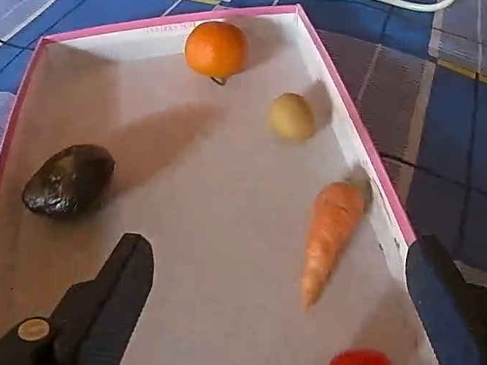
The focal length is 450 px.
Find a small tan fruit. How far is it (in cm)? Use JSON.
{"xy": [291, 118], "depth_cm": 23.8}
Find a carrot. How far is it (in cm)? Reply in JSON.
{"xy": [339, 206], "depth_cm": 19.8}
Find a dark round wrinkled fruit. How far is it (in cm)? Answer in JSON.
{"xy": [70, 183], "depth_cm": 19.0}
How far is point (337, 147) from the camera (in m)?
0.246
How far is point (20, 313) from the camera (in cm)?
16.7
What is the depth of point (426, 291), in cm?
9.1
